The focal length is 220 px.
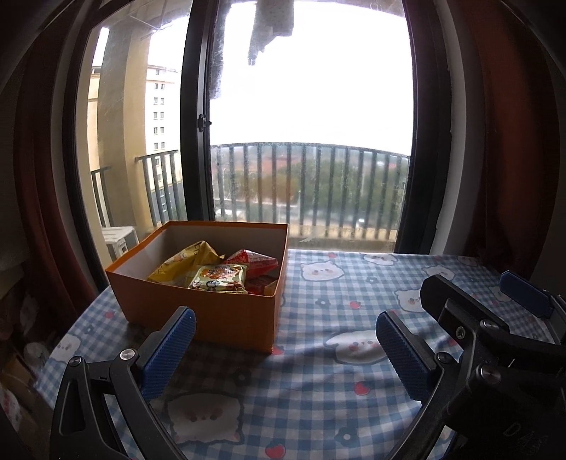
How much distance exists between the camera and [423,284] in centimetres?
9.1

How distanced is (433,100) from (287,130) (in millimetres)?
520

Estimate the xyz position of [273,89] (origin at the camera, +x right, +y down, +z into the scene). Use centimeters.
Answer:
(-4.0, -50.1, 56.3)

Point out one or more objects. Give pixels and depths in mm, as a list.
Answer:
- pale green snack packet [218,278]: 312 mm
- open orange box [212,318]: 269 mm
- yellow packet [184,264]: 354 mm
- red packet [253,262]: 368 mm

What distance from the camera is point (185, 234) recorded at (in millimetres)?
472

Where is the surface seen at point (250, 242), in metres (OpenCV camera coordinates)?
(-0.076, -0.009, 0.467)

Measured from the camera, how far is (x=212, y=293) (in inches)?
9.70

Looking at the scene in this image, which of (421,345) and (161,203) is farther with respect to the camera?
(161,203)

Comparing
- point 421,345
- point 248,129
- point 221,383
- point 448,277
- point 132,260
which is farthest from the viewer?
point 248,129

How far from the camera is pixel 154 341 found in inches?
2.91

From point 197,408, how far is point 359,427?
202mm

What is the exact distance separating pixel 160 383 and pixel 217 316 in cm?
20.6

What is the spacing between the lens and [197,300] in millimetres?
254

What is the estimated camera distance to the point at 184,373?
24.6 centimetres

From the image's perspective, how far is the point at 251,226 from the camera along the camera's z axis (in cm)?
45.5

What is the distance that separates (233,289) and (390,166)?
655 millimetres

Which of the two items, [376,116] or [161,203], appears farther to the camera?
[161,203]

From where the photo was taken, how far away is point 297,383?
0.251 meters
